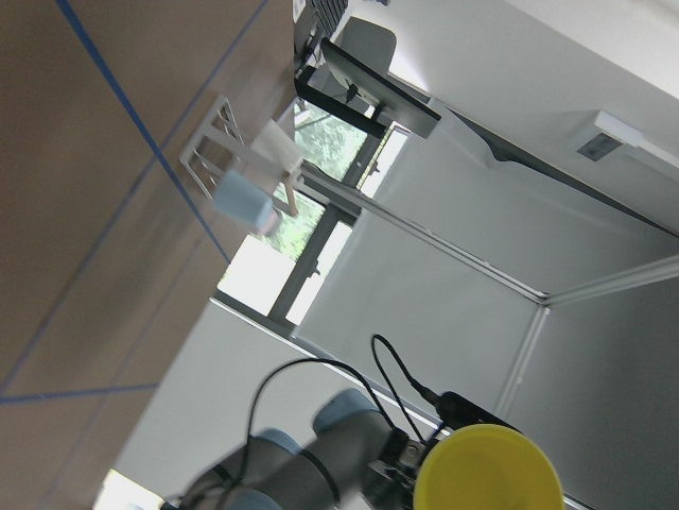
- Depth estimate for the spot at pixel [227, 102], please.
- About 86 cm from the camera.
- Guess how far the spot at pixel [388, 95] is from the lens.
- 116 cm or so.
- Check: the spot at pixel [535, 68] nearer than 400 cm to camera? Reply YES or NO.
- YES
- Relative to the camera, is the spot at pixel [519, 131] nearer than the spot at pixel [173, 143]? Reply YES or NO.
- NO
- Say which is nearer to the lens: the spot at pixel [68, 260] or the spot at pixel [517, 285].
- The spot at pixel [68, 260] is in front.
